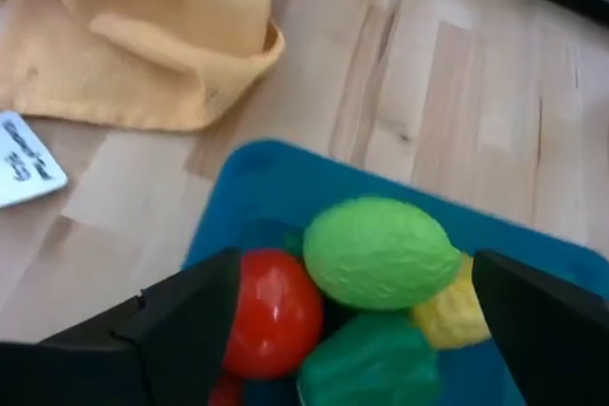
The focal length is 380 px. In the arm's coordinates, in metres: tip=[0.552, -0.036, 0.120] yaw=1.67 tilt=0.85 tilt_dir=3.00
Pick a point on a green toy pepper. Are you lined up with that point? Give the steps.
Green toy pepper: at (372, 366)
Going straight down, the gripper lands at: (313, 304)
Gap right in the image ≈ 0.022 m
Gap up in the image ≈ -0.024 m
Image right, in the arm's axes = (cos(yaw), sin(yaw)) = (cos(1.67), sin(1.67)) = (-0.099, 0.995)
Image up, in the arm's axes = (-sin(yaw), cos(yaw)) = (-0.995, -0.099)
Move = gap right * image right + gap up * image up = 0.022 * (-0.099, 0.995) + (-0.024) * (-0.995, -0.099) = (0.022, 0.024) m
Goal = tip + move = (0.552, -0.036) + (0.022, 0.024) = (0.574, -0.012) m
Length of the move = sqrt(0.022^2 + 0.024^2) = 0.033 m
Lined up (within 0.02 m)? 0.033 >= 0.02, so no
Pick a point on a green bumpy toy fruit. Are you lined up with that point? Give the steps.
Green bumpy toy fruit: at (382, 257)
Going straight down, the gripper lands at: (313, 304)
Gap right in the image ≈ 0.023 m
Gap up in the image ≈ 0.015 m
Image right, in the arm's axes = (cos(yaw), sin(yaw)) = (cos(1.67), sin(1.67)) = (-0.099, 0.995)
Image up, in the arm's axes = (-sin(yaw), cos(yaw)) = (-0.995, -0.099)
Move = gap right * image right + gap up * image up = 0.023 * (-0.099, 0.995) + 0.015 * (-0.995, -0.099) = (-0.017, 0.021) m
Goal = tip + move = (0.552, -0.036) + (-0.017, 0.021) = (0.535, -0.015) m
Length of the move = sqrt((-0.017)^2 + 0.021^2) = 0.027 m
Lined up (within 0.02 m)? 0.027 >= 0.02, so no
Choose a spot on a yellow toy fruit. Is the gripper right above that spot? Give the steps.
Yellow toy fruit: at (447, 317)
Going straight down, the gripper lands at: (313, 304)
Gap right in the image ≈ 0.058 m
Gap up in the image ≈ -0.004 m
Image right, in the arm's axes = (cos(yaw), sin(yaw)) = (cos(1.67), sin(1.67)) = (-0.099, 0.995)
Image up, in the arm's axes = (-sin(yaw), cos(yaw)) = (-0.995, -0.099)
Move = gap right * image right + gap up * image up = 0.058 * (-0.099, 0.995) + (-0.004) * (-0.995, -0.099) = (-0.002, 0.058) m
Goal = tip + move = (0.552, -0.036) + (-0.002, 0.058) = (0.550, 0.022) m
Length of the move = sqrt((-0.002)^2 + 0.058^2) = 0.058 m
Lined up (within 0.02 m)? 0.058 >= 0.02, so no
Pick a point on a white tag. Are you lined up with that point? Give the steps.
White tag: at (0, 154)
Going straight down, the gripper lands at: (313, 304)
Gap right in the image ≈ -0.158 m
Gap up in the image ≈ 0.076 m
Image right, in the arm's axes = (cos(yaw), sin(yaw)) = (cos(1.67), sin(1.67)) = (-0.099, 0.995)
Image up, in the arm's axes = (-sin(yaw), cos(yaw)) = (-0.995, -0.099)
Move = gap right * image right + gap up * image up = -0.158 * (-0.099, 0.995) + 0.076 * (-0.995, -0.099) = (-0.060, -0.165) m
Goal = tip + move = (0.552, -0.036) + (-0.060, -0.165) = (0.492, -0.201) m
Length of the move = sqrt((-0.060)^2 + (-0.165)^2) = 0.176 m
Lined up (within 0.02 m)? 0.176 >= 0.02, so no
